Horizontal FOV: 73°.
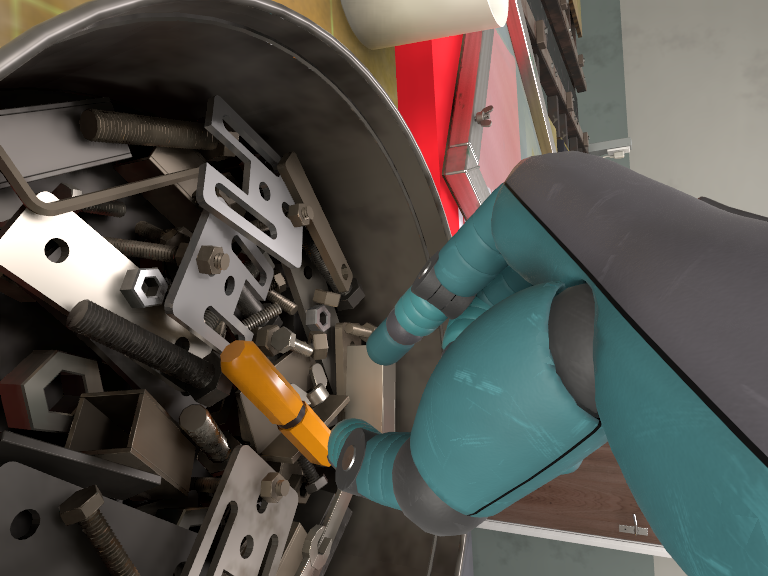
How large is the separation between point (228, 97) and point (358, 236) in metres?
0.096

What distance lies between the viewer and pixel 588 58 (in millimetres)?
3145

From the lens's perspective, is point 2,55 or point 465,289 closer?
point 2,55

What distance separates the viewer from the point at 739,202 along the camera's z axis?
281.6 cm

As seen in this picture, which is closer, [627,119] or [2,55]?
[2,55]

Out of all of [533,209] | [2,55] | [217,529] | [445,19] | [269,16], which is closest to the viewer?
[2,55]

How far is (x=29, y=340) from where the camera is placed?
0.547 ft

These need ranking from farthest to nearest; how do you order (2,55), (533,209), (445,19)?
(445,19) > (533,209) > (2,55)

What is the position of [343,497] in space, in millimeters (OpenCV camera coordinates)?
(-20, 101, 251)

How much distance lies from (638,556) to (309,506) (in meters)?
3.528

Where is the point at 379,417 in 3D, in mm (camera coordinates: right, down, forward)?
(-2, 64, 255)

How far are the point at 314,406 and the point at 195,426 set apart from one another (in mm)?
71

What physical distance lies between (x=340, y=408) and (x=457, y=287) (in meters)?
0.118

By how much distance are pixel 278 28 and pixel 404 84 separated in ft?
1.366

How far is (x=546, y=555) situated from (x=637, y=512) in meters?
0.677

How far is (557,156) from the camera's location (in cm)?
11.7

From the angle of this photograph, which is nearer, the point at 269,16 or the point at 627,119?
the point at 269,16

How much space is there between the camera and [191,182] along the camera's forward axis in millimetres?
202

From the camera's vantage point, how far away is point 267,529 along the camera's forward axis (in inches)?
7.82

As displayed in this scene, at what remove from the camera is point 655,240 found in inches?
2.88

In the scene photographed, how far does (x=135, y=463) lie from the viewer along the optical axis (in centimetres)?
15.7

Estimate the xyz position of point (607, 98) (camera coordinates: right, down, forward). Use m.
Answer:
(1.334, -1.131, 3.101)

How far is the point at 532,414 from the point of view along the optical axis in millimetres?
81
